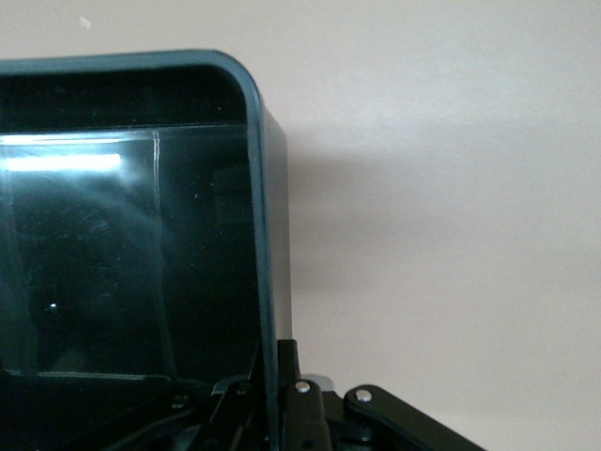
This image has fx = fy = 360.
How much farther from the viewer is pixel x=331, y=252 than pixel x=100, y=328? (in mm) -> 82 mm
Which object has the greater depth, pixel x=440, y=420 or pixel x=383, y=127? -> pixel x=440, y=420
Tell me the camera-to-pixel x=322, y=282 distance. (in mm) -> 331 mm
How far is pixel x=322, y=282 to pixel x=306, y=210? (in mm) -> 67 mm
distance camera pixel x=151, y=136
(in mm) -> 210 mm
